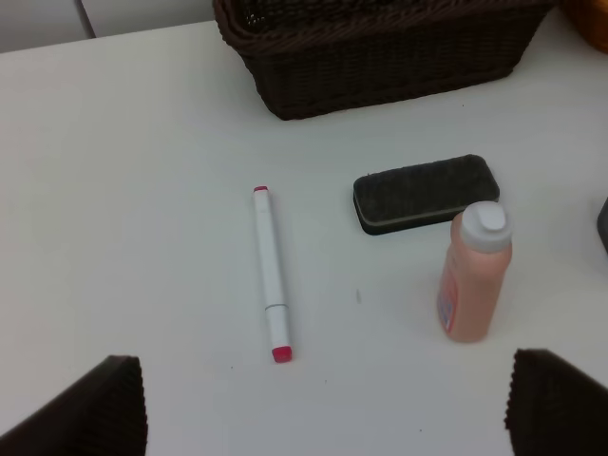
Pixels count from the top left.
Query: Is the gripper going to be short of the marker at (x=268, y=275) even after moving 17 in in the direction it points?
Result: no
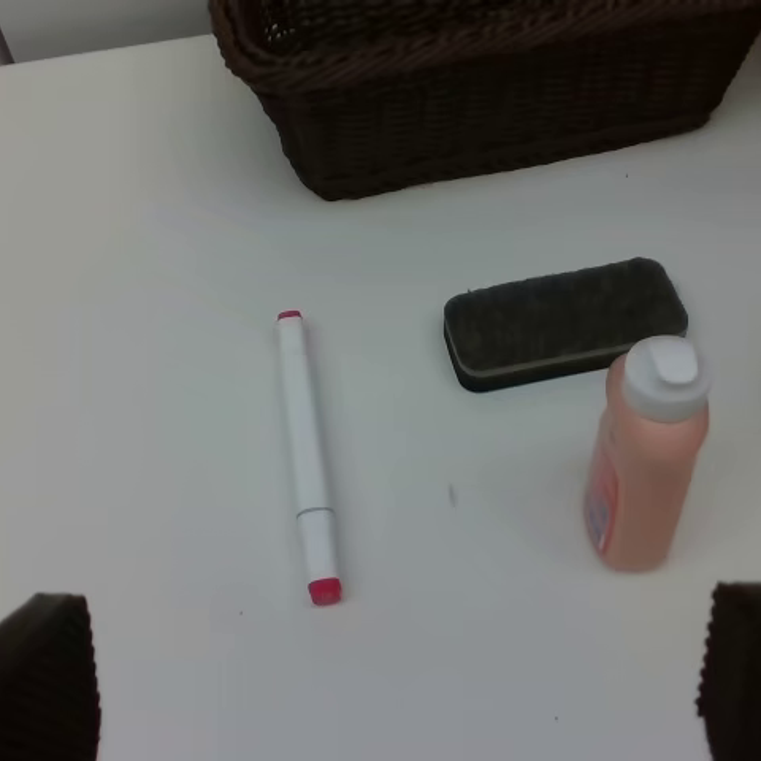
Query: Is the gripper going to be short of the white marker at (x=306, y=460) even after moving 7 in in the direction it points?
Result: yes
